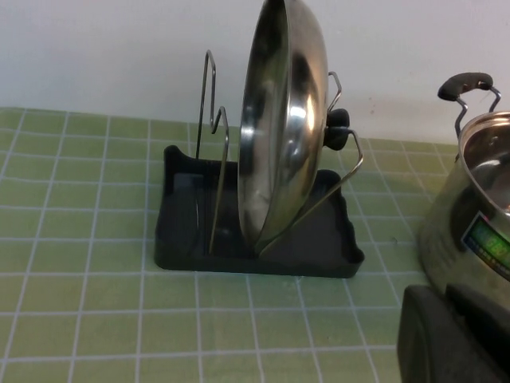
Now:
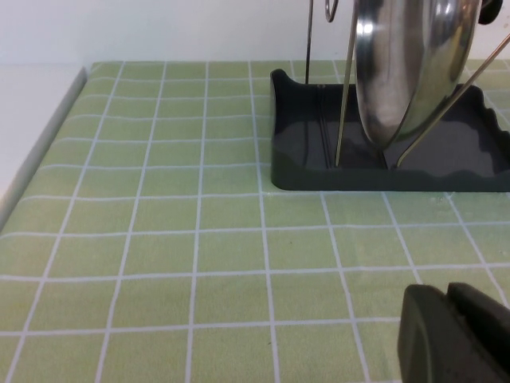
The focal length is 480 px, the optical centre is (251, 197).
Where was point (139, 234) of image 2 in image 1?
[25, 314]
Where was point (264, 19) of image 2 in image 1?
[164, 87]
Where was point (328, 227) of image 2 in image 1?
[196, 310]
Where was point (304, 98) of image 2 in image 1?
[194, 170]
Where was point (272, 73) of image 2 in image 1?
[165, 150]
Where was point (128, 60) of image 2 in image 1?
[30, 107]
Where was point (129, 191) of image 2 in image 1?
[19, 265]
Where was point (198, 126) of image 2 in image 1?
[92, 193]
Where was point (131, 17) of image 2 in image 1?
[35, 71]
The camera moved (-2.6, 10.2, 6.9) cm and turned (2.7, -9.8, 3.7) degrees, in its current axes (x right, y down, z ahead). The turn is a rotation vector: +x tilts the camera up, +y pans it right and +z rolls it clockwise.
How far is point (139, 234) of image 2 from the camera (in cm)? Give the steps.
Same point in image 1: (25, 314)
Lens distortion: small
Corrected for the turn = (25, 314) rotated by (-2.7, 9.8, -3.7) degrees = (125, 342)
Disparity in y = 342 − 234 = 108 px
Pixels from centre = 342 − 197 = 145 px
Depth = (focal length × move down − pixels from centre × move ahead) / disparity = (480 × 10.2 − 145 × 6.9) / 108 = (4896 − 1000.5) / 108 = 3895.5 / 108 = 36.1 cm
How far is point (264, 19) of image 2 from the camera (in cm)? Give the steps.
Same point in image 1: (164, 87)
Lens distortion: small
Corrected for the turn = (164, 87) rotated by (-2.7, 9.8, -3.7) degrees = (241, 115)
Disparity in y = 115 − 19 = 96 px
Pixels from centre = 115 − 197 = -82 px
Depth = (focal length × move down − pixels from centre × move ahead) / disparity = (480 × 10.2 − (-82) × 6.9) / 96 = (4896 − (-565.8)) / 96 = 5461.8 / 96 = 56.9 cm
